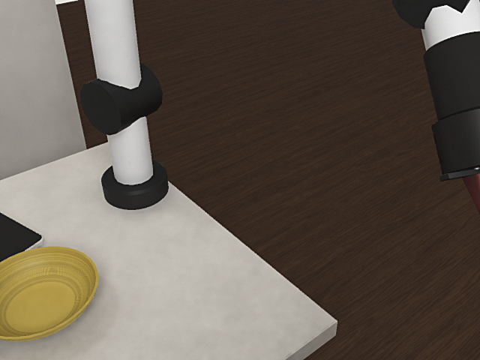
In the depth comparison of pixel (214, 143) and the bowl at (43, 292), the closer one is the bowl at (43, 292).
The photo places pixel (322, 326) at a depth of 59.7 centimeters.
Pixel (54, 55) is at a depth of 103.4 centimeters.
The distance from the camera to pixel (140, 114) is 71.8 centimeters.
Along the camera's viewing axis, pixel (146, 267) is 68.1 centimeters out.
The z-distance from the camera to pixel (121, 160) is 75.4 centimeters.
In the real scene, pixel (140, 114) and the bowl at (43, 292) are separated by 26.7 centimeters, point to point.
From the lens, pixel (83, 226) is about 75.2 centimeters away.
